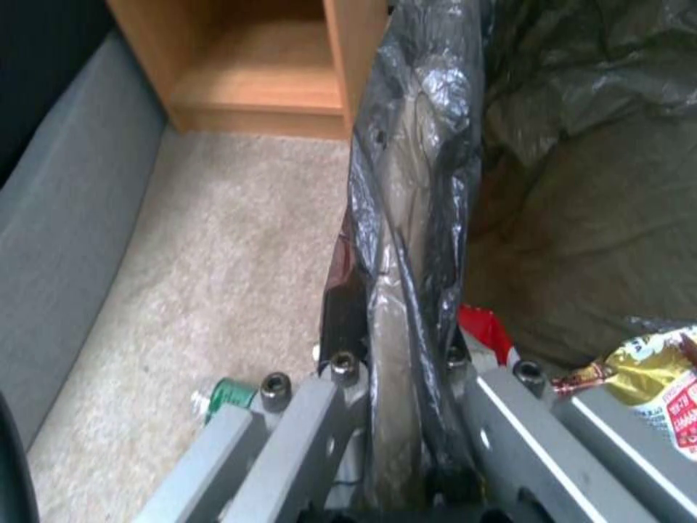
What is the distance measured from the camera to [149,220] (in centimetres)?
68.3

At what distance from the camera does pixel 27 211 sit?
50.0cm

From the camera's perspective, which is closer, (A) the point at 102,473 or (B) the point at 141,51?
(A) the point at 102,473

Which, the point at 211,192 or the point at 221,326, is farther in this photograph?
the point at 211,192

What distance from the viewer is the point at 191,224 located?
66.5 centimetres

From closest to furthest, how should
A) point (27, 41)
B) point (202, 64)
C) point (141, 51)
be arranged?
point (27, 41), point (141, 51), point (202, 64)

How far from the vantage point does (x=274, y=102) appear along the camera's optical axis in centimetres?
64.8

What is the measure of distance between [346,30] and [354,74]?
65mm

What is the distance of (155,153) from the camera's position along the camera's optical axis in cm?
72.4

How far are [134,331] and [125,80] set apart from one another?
1.125ft

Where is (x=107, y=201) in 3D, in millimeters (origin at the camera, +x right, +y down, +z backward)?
(-420, -83, -616)

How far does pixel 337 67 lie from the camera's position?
1.810ft

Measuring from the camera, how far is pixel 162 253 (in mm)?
648

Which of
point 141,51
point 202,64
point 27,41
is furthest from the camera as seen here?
point 202,64

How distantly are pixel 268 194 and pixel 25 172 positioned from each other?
0.354m

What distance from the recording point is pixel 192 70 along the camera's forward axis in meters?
0.724

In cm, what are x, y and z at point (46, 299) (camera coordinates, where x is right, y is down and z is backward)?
(-45.8, 4.0, -53.6)

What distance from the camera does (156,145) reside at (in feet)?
2.383

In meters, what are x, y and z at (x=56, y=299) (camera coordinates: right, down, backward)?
(-0.454, 0.041, -0.548)

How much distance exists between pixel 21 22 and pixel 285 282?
45.4 centimetres

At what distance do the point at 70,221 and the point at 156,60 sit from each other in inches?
10.79

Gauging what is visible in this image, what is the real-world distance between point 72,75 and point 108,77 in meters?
0.057

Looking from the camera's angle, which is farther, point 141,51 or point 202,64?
point 202,64
